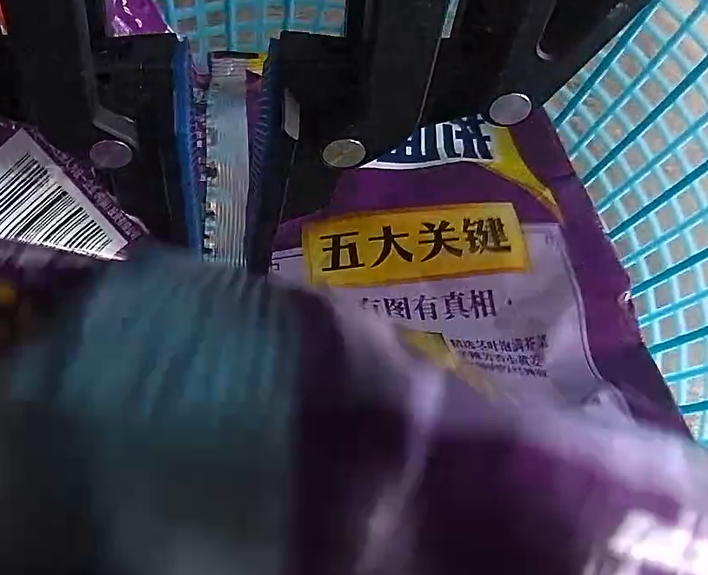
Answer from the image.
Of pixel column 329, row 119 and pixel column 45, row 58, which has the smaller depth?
pixel column 45, row 58
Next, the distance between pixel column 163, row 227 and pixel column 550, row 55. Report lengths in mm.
72 millimetres
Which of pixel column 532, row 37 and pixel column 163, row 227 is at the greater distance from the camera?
pixel column 163, row 227
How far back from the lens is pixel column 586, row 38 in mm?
63 millimetres
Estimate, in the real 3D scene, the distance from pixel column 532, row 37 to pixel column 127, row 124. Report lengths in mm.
59 millimetres
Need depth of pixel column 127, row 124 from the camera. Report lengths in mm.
72 millimetres
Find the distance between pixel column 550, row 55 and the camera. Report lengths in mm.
68 millimetres
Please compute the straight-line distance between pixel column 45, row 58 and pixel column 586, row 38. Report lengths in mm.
69 millimetres
